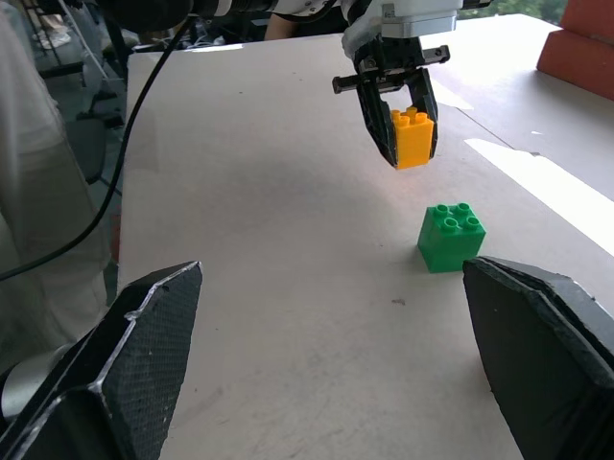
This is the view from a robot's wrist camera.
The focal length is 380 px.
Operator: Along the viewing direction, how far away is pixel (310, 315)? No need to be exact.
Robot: 0.24 metres
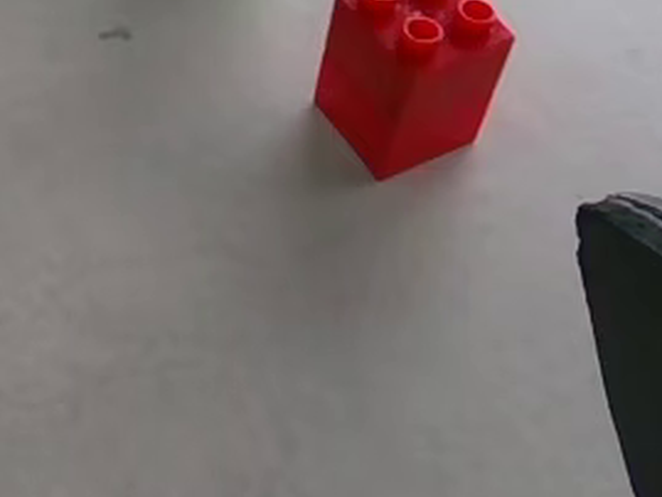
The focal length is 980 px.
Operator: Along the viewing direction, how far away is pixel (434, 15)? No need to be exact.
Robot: 0.22 metres
